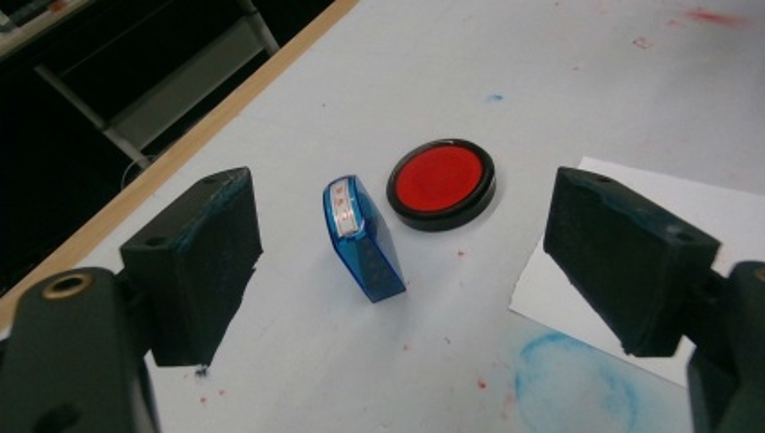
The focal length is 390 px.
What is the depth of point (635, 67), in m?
0.264
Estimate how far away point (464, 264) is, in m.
0.218
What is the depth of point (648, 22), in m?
0.288
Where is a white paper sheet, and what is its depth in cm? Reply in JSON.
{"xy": [724, 211], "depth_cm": 18.6}
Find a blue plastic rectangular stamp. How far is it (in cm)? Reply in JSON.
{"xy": [359, 237], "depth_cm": 18.3}
